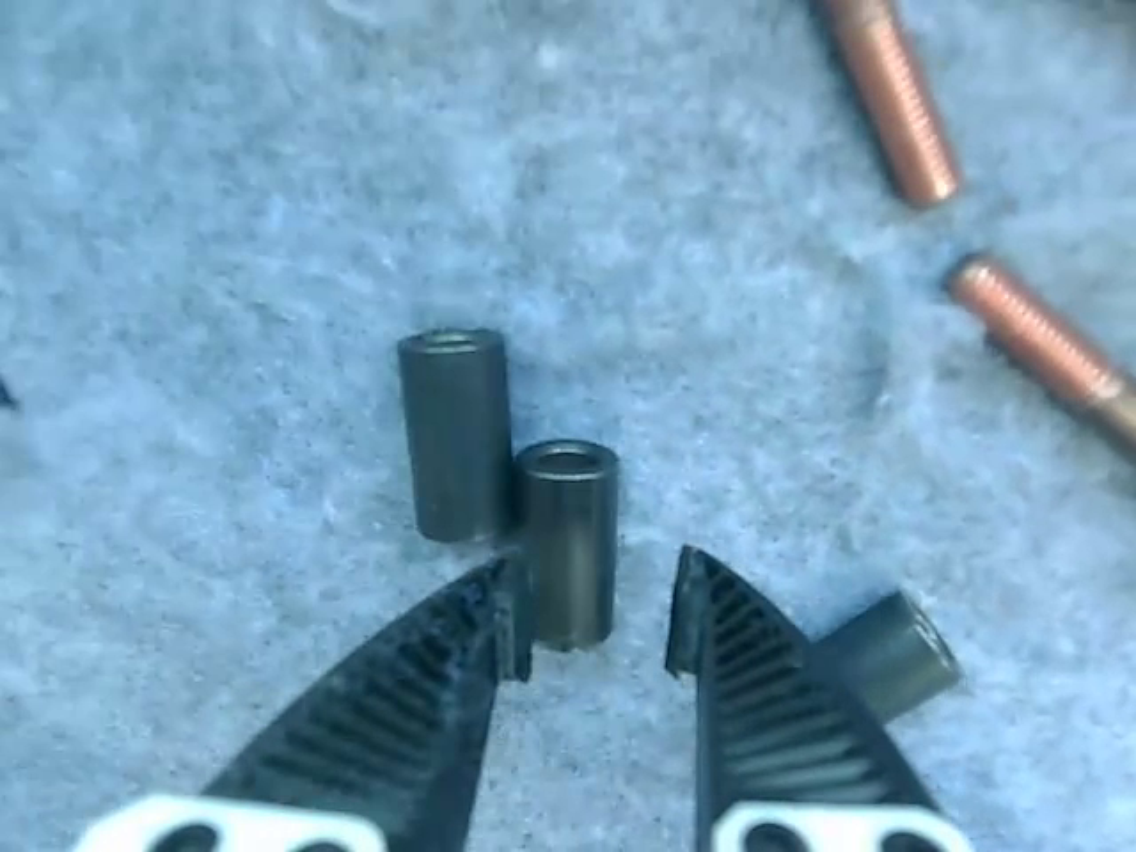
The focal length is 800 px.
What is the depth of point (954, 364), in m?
0.130
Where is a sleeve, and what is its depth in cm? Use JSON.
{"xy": [568, 535], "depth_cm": 13.6}
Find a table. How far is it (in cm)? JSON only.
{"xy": [212, 267], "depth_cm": 14.3}
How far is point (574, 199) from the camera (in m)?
0.130
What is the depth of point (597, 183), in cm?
12.9
